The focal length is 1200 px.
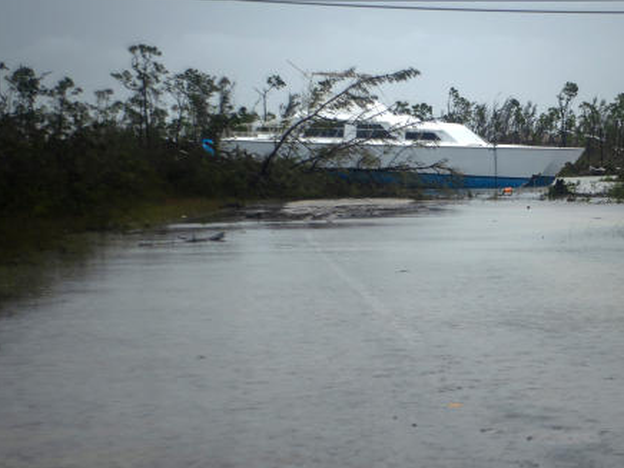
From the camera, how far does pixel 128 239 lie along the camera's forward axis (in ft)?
71.2

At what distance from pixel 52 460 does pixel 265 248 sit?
13.2 metres

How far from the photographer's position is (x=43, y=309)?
11.3m

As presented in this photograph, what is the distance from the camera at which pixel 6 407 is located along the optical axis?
6805 mm

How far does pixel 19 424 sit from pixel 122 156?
2567cm

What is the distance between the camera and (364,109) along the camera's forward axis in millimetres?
42488

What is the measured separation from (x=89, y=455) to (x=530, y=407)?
238 cm

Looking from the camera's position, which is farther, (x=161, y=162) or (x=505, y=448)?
(x=161, y=162)

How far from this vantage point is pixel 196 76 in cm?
5083

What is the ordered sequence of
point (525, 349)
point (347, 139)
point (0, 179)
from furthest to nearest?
point (347, 139) > point (0, 179) > point (525, 349)

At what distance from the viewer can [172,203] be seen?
116 feet

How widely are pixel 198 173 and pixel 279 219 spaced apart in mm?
10311

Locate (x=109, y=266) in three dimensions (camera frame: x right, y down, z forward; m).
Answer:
(-2.65, 0.43, 15.87)

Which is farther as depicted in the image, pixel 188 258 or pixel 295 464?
pixel 188 258

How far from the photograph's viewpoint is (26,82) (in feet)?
103

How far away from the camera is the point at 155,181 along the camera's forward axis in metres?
35.6

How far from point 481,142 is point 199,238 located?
99.8 feet

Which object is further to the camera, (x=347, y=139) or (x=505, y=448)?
(x=347, y=139)

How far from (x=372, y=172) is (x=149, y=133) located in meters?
8.35

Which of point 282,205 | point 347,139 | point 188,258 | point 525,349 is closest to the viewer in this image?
point 525,349

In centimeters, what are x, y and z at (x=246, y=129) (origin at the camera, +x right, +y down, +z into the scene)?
(-243, -392, 4488)

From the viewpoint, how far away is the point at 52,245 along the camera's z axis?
18987 mm

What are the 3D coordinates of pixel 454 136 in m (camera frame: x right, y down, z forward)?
(5.94, -4.06, 49.70)
